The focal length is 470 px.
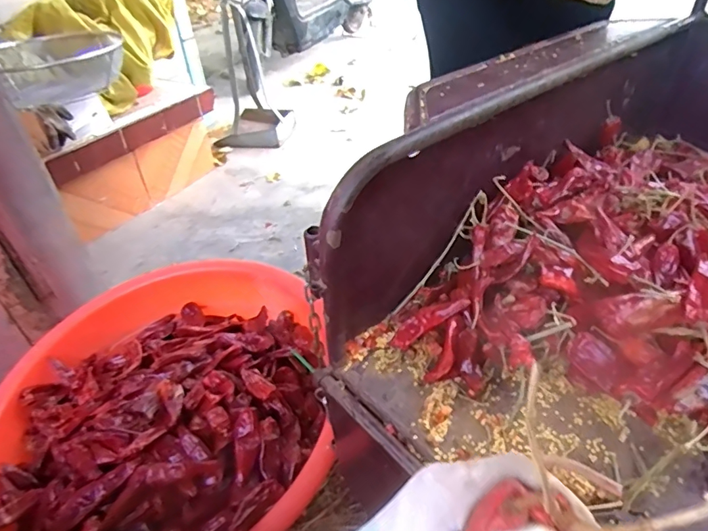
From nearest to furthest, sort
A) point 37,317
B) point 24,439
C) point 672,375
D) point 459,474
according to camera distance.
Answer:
1. point 459,474
2. point 672,375
3. point 24,439
4. point 37,317

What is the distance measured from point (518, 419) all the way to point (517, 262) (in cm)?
16.6

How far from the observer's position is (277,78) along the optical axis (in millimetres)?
2300

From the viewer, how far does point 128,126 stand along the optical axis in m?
1.282

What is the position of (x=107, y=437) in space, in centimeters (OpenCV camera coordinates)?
(-34.4, 24.0, 67.2)

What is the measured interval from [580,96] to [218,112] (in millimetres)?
1670

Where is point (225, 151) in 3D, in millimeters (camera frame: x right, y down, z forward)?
(-442, -394, 1654)

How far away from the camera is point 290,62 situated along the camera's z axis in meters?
2.353

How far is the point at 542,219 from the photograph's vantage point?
1.842ft

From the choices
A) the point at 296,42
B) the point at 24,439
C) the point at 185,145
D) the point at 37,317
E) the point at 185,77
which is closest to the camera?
the point at 24,439

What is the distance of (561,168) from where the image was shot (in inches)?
24.95

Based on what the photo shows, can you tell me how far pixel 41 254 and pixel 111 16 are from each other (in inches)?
27.93

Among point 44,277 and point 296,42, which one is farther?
point 296,42

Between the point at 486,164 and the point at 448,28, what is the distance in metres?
0.365

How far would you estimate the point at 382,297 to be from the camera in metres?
0.543

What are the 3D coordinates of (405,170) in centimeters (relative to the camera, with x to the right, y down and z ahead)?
(4.7, -8.5, 42.5)

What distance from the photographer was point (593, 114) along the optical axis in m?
0.663

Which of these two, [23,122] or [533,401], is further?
[23,122]

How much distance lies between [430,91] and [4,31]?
1.136 m

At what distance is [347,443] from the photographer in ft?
2.167

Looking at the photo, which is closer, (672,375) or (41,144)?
(672,375)

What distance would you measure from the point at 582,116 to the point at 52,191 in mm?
977

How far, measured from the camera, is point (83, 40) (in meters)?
1.222
